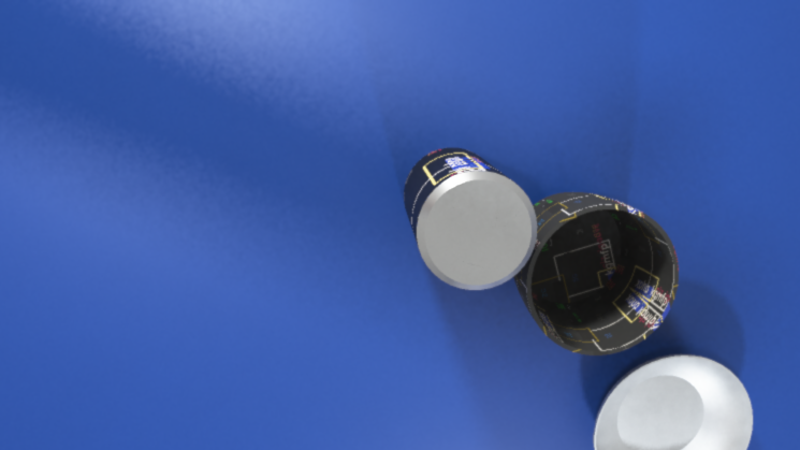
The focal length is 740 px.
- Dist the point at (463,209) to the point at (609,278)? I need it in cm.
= 19
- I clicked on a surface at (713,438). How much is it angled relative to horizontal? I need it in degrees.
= 33
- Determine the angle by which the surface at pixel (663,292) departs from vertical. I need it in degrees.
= 1
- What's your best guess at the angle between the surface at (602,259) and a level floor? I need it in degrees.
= 0
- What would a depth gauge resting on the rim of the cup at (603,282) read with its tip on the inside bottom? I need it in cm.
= 8
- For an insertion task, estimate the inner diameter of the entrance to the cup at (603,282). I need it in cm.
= 9
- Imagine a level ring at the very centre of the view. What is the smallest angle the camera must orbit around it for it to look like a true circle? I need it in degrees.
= 13
